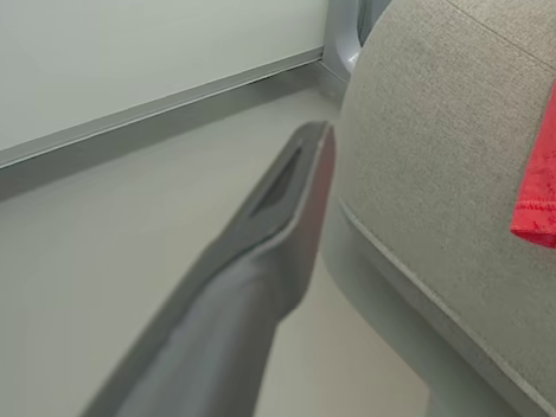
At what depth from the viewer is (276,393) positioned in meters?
0.530

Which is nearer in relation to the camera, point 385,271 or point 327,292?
point 385,271

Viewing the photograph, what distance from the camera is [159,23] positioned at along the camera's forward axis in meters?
0.599

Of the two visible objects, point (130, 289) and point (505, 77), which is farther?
point (130, 289)

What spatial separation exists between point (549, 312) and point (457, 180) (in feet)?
0.344

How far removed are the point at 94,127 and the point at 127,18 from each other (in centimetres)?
12.5

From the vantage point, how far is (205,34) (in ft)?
2.101

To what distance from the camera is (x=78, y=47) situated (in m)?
0.571

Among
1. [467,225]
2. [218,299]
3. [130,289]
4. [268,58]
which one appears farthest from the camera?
[268,58]

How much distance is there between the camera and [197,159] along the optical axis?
2.349 feet

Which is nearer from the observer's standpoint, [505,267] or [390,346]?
[505,267]

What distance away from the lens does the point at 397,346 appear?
56.3 cm

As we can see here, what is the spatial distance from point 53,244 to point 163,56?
0.210 meters

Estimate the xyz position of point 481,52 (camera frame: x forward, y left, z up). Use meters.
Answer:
(0.351, -0.131, 0.101)

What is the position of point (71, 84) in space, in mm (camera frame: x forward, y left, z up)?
(596, 191, 120)

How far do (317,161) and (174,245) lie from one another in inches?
21.69

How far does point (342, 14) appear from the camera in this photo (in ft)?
2.370

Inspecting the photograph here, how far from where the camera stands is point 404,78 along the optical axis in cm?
40.0

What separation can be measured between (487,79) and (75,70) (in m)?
0.401

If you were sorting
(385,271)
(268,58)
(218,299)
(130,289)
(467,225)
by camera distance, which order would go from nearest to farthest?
1. (218,299)
2. (467,225)
3. (385,271)
4. (130,289)
5. (268,58)

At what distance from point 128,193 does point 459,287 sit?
38.8 cm

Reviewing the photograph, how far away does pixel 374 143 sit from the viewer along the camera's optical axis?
1.456ft

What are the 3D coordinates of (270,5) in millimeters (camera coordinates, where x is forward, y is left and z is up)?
(663, 10, 234)
